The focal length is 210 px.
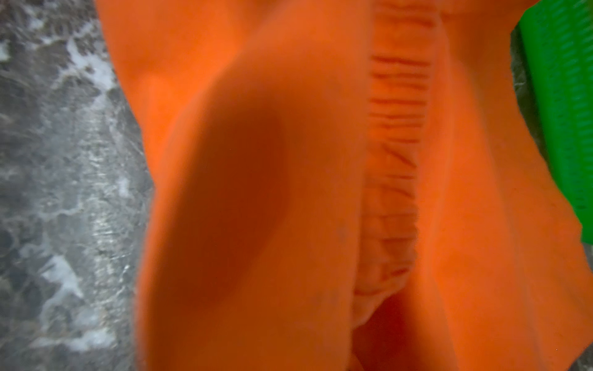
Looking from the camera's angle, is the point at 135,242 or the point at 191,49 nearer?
the point at 191,49

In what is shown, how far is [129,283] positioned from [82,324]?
0.022 m

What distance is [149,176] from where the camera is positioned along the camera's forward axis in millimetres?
104

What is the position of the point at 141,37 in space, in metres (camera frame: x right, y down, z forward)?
(-0.060, -0.054, 0.080)

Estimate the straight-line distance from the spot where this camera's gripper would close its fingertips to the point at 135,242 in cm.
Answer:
8.2

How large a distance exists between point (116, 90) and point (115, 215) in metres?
0.058

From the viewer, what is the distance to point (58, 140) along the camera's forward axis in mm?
95

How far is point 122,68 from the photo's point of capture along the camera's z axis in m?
0.084

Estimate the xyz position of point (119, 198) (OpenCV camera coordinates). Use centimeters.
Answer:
(-8.4, 0.6, 10.0)

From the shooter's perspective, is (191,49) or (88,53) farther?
(88,53)

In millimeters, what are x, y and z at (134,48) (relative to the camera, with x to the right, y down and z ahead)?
(-63, -50, 81)

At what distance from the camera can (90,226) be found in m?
0.095

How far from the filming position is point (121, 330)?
3.76 inches

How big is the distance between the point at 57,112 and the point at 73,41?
34mm

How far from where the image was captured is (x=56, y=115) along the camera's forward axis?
9.5cm

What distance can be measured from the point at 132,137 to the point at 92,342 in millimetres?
89

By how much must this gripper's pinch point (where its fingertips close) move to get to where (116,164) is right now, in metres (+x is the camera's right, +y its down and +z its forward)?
(-0.087, -0.061, 0.005)

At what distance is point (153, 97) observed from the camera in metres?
0.082

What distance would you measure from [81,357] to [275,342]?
0.095 meters

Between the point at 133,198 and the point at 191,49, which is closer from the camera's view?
the point at 191,49

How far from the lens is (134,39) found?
0.266 feet

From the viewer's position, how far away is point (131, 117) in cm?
10.4

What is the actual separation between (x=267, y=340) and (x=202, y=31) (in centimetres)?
9.9
